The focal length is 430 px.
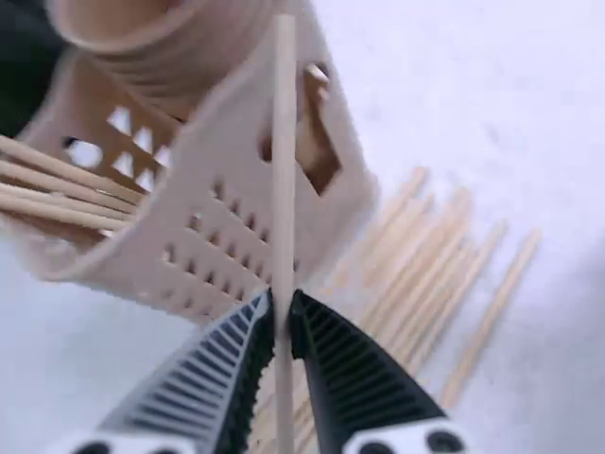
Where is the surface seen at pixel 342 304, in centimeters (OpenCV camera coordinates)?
(2.5, 4.9, 27.4)

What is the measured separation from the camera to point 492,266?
0.256 m

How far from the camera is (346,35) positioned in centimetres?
36.6

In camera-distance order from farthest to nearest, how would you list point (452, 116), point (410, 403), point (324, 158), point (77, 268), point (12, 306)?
1. point (12, 306)
2. point (452, 116)
3. point (324, 158)
4. point (77, 268)
5. point (410, 403)

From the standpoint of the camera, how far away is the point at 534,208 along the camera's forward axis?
0.262m

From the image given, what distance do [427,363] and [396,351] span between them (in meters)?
0.018

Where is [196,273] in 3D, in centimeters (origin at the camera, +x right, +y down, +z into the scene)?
(-4.8, 2.0, 18.9)

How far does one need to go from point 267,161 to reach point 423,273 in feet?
0.432

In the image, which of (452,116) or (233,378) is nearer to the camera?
(233,378)

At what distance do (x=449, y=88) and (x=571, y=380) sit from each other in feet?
0.671

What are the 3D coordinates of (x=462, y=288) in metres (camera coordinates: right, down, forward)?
(0.095, 0.036, 0.255)

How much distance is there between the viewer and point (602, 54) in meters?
0.282

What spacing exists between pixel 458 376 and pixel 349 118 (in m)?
0.154

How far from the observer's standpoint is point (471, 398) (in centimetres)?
23.2

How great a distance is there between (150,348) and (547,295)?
10.45 inches

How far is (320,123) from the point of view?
0.206 meters

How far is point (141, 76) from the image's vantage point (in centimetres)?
14.5

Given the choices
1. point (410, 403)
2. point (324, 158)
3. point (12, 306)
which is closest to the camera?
point (410, 403)

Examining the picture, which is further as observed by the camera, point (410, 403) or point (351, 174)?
point (351, 174)

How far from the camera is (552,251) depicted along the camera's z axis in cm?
24.8

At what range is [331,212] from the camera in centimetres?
25.9

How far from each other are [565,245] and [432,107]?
0.426 feet
